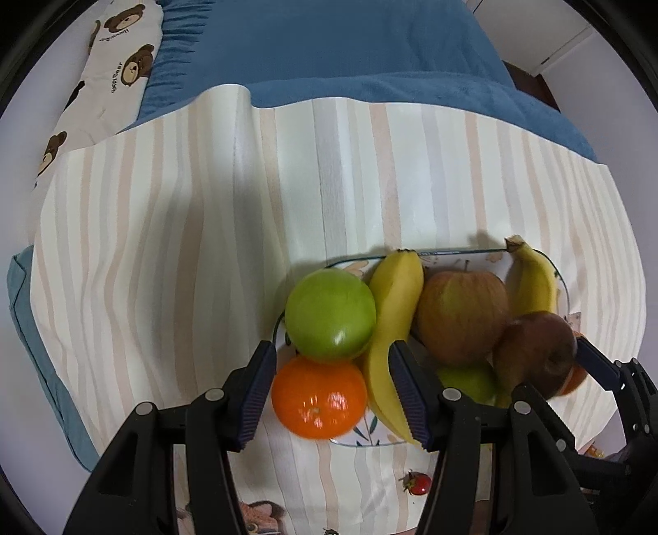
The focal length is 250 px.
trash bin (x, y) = Not in the image
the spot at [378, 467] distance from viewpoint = 19.4 centimetres
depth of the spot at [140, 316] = 13.9 centimetres
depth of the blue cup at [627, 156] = Not in this picture
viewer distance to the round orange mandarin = 13.7 centimetres
